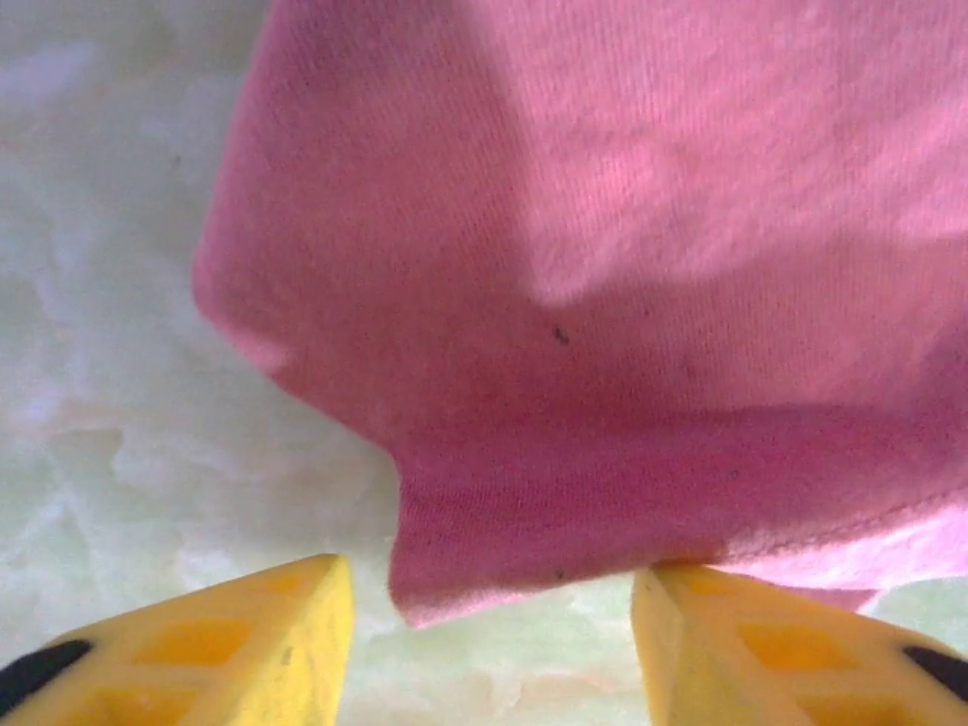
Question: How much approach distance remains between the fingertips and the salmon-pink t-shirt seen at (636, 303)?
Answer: 1.9 centimeters

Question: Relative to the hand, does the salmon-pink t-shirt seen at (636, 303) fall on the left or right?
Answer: right

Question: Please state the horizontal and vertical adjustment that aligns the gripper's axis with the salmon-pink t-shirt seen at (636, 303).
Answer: right by 2.3 centimeters and up by 3.4 centimeters

